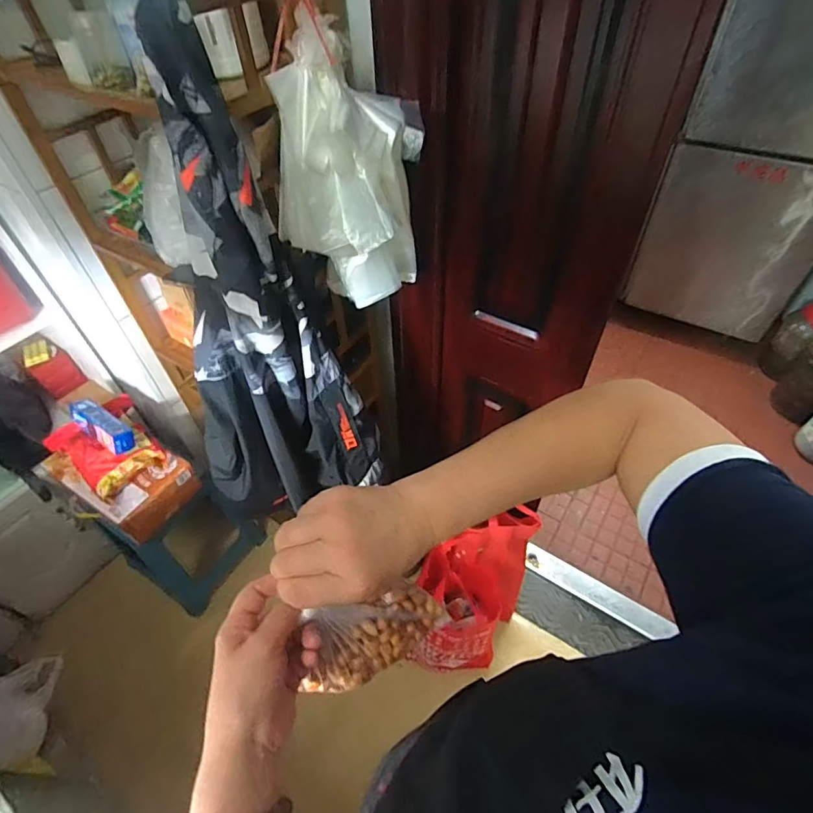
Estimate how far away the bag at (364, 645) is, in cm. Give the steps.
Opposite edges: (300, 691), (445, 612)
Real size ≈ 14.3 cm
Apparent size = √((445 - 300)² + (691 - 612)²) = 165 px
Focal length ≈ 470 px
Distance from the camera = focal length × real size / apparent size = 470 × 14.3 / 165 = 40.7 cm
